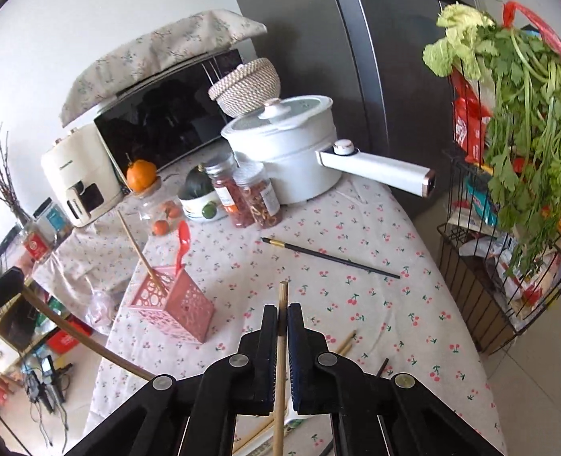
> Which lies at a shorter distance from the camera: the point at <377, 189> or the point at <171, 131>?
the point at <377, 189>
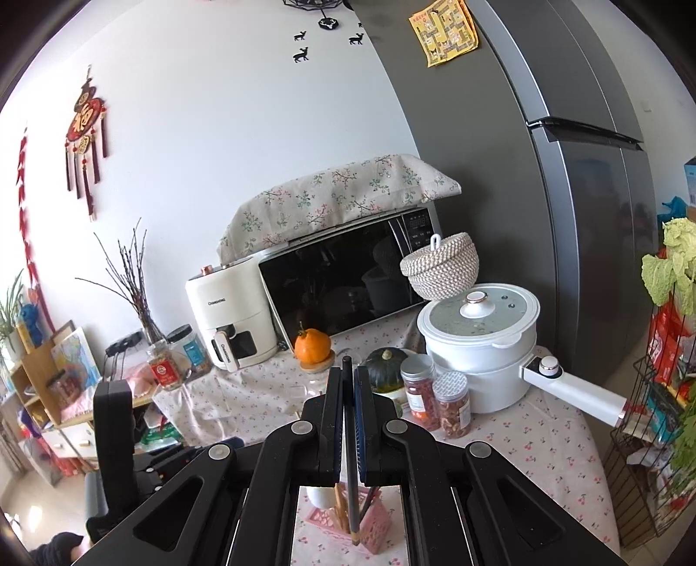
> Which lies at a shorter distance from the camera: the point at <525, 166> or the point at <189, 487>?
the point at <189, 487>
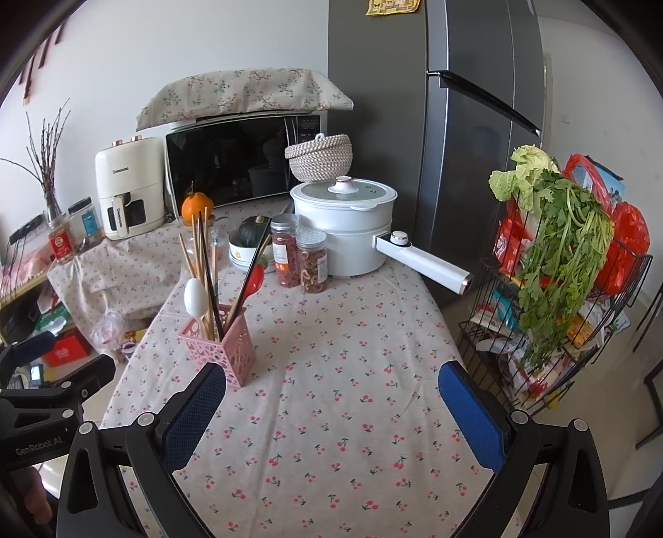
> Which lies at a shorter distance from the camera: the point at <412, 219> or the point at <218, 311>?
the point at <218, 311>
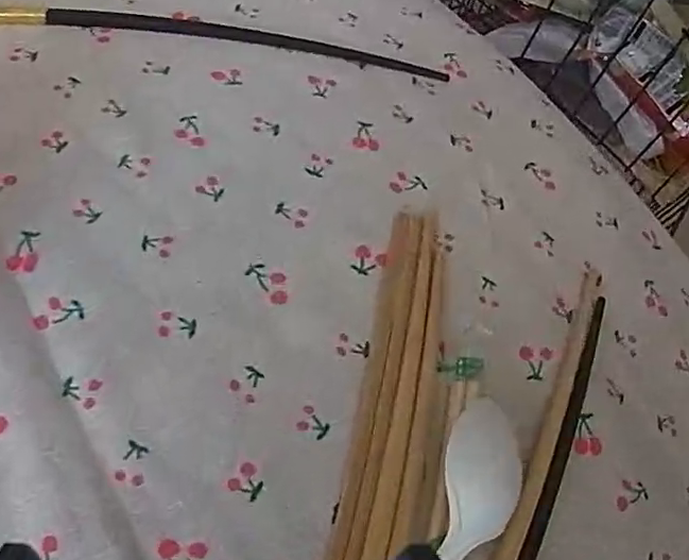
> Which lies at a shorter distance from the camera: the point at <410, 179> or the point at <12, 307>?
the point at <12, 307>
